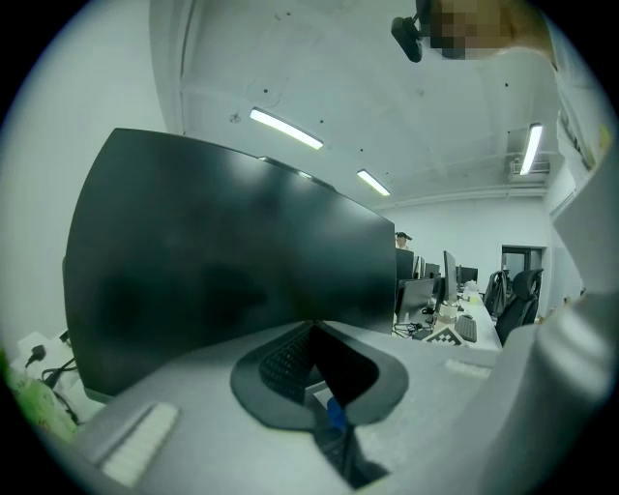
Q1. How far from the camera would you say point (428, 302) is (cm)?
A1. 108.5

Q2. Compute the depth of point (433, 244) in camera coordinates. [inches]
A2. 111.2

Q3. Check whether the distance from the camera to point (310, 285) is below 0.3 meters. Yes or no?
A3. yes

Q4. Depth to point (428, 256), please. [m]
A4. 2.880

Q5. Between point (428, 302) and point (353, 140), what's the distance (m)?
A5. 2.920

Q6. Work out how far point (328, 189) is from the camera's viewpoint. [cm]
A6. 22.5

